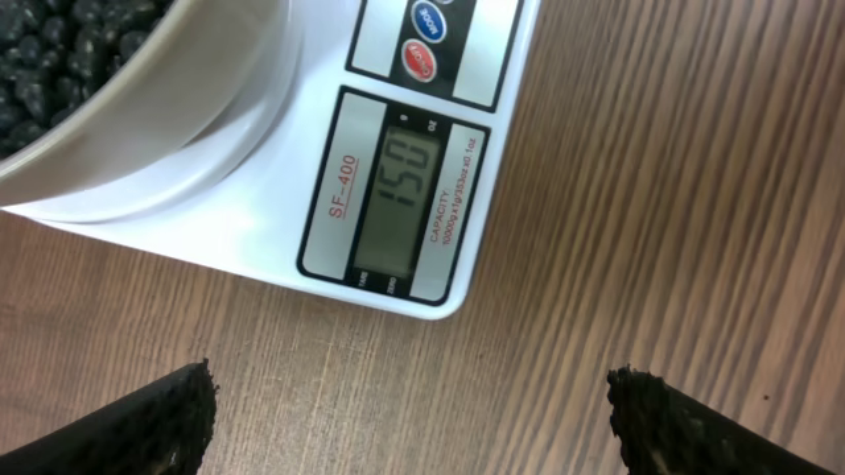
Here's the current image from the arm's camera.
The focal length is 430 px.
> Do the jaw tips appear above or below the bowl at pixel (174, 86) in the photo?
below
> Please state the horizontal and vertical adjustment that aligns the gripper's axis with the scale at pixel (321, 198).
35mm left, then 19mm up
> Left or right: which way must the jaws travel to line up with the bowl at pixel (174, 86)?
left
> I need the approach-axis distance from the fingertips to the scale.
about 70mm
